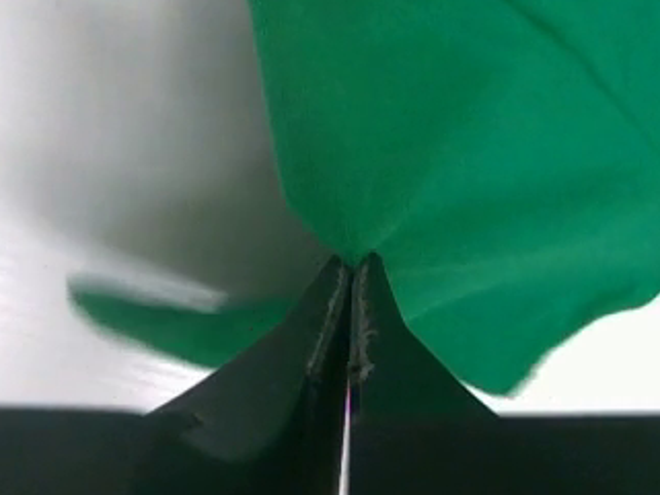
How far is the point at 44,183 from me, looking through this camera? In cm, please. Answer in JSON.
=> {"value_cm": 21.4}
How far is the point at 457,274 from me, looking through this camera? In cm, please. Answer in JSON.
=> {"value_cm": 24.8}
How far is the point at 500,95 from me, looking through this camera? In cm, please. Answer in JSON.
=> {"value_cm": 24.2}
